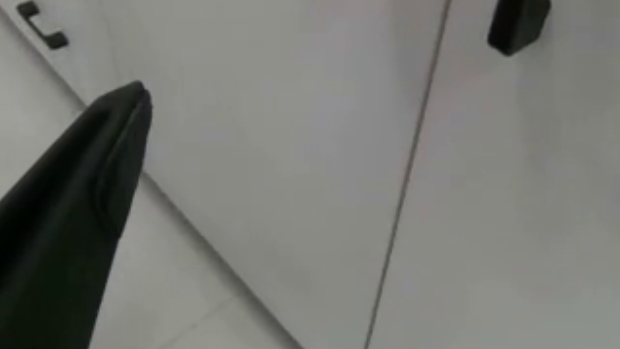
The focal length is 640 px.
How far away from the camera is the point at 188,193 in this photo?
69.9 cm

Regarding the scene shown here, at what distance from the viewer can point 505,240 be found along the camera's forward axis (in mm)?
302

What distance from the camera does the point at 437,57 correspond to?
27.6cm

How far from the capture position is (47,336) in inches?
3.30

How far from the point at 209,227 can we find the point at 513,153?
470 mm

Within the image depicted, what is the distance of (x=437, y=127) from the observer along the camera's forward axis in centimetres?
30.0

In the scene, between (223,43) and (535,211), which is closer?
(535,211)

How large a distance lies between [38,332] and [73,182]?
0.92 inches

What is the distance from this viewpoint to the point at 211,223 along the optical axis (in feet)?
2.249

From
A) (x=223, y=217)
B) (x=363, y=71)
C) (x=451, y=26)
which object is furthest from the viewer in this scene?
(x=223, y=217)

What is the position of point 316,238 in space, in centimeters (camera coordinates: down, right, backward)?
(4.8, 0.5, -47.9)

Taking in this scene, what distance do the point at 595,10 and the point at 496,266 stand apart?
0.153 meters

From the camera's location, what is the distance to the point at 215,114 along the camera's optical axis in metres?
0.522

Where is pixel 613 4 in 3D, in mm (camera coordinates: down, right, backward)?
(-55, 99, -196)

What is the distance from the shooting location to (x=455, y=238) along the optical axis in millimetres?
334

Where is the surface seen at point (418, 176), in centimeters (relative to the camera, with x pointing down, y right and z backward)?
(0.1, 5.7, -33.4)

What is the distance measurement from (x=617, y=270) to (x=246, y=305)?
1.968 ft

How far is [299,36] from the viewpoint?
36.0 centimetres

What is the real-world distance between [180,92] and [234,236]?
0.521 ft

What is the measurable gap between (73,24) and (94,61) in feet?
0.165

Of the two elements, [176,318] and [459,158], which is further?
[176,318]

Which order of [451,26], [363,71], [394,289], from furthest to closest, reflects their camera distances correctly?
1. [394,289]
2. [363,71]
3. [451,26]

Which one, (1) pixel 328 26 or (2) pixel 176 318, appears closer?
(1) pixel 328 26
